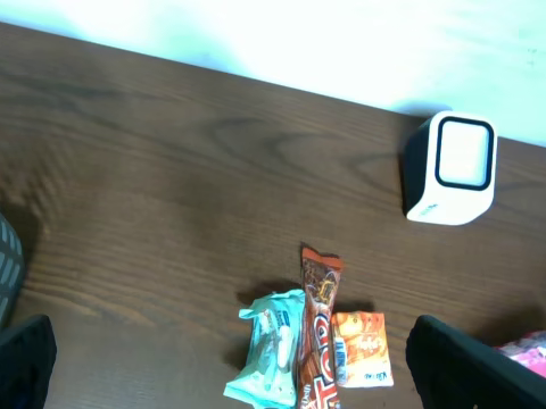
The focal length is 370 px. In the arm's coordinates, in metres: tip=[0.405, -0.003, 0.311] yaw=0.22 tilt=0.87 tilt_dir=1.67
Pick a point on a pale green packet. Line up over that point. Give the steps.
Pale green packet: pixel (264, 384)
Going straight down, the gripper lands at: (181, 354)
Error right in the image ≈ 0.079 m
Error up in the image ≈ -0.026 m
Image right, in the arm's axes = (cos(yaw), sin(yaw)) = (cos(0.22), sin(0.22)) = (0.976, 0.218)
Image up, in the arm's axes = (-sin(yaw), cos(yaw)) = (-0.218, 0.976)
Move = error right × image right + error up × image up = 0.079 × (0.976, 0.218) + (-0.026) × (-0.218, 0.976) = (0.083, -0.008) m
New position = tip + move = (0.405, -0.003) + (0.083, -0.008) = (0.488, -0.011) m
Distance to move = √(0.083² + (-0.008)²) = 0.083 m
Lined up before moving (within 0.02 m)? 0.083 ≥ 0.02, so no
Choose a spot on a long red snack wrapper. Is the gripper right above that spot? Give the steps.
Long red snack wrapper: pixel (322, 266)
Going straight down, the gripper lands at: (181, 354)
Error right in the image ≈ 0.158 m
Error up in the image ≈ 0.099 m
Image right, in the arm's axes = (cos(yaw), sin(yaw)) = (cos(0.22), sin(0.22)) = (0.976, 0.218)
Image up, in the arm's axes = (-sin(yaw), cos(yaw)) = (-0.218, 0.976)
Move = error right × image right + error up × image up = 0.158 × (0.976, 0.218) + 0.099 × (-0.218, 0.976) = (0.133, 0.131) m
New position = tip + move = (0.405, -0.003) + (0.133, 0.131) = (0.538, 0.128) m
Distance to move = √(0.133² + 0.131²) = 0.187 m
Lined up (within 0.02 m)? 0.187 ≥ 0.02, so no
